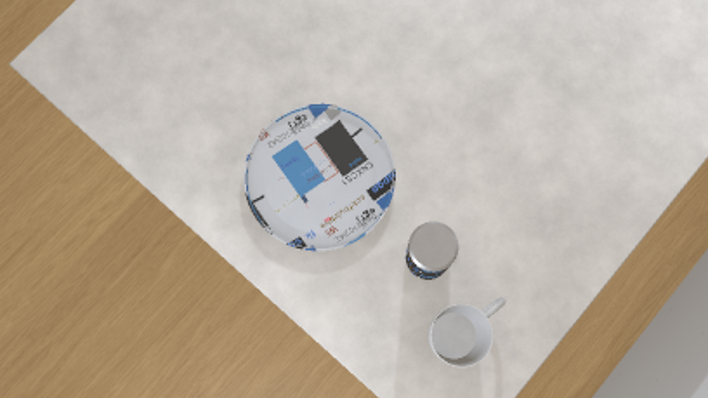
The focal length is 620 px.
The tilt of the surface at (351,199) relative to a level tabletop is 0 degrees.
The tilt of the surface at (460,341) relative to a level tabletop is 0 degrees.
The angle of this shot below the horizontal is 77 degrees.
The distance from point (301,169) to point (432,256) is 26.8 centimeters.
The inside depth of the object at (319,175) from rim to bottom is 1.5 centimeters.
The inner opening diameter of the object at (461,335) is 7.9 centimeters.
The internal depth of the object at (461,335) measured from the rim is 9.9 centimeters.
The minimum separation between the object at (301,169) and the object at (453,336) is 15.6 centimeters.
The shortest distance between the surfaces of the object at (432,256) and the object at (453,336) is 4.6 centimeters.
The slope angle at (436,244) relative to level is 0 degrees.
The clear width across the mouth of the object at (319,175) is 22.1 centimeters.
